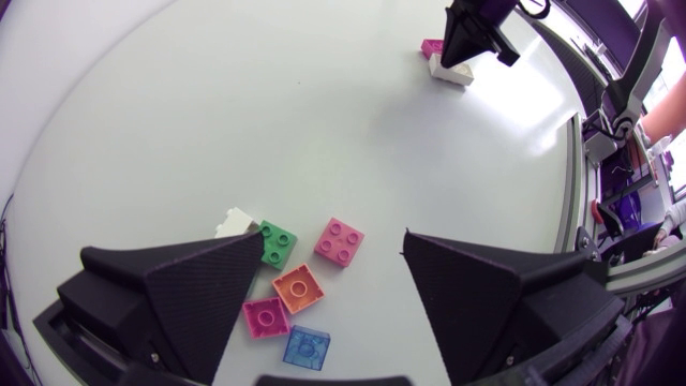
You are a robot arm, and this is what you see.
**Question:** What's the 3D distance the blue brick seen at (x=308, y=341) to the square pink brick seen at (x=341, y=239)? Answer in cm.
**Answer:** 8.9

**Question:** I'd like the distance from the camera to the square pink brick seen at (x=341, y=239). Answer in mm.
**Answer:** 193

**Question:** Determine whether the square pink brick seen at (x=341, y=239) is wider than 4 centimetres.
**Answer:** No.

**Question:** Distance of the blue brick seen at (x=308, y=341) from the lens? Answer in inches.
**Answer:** 6.2

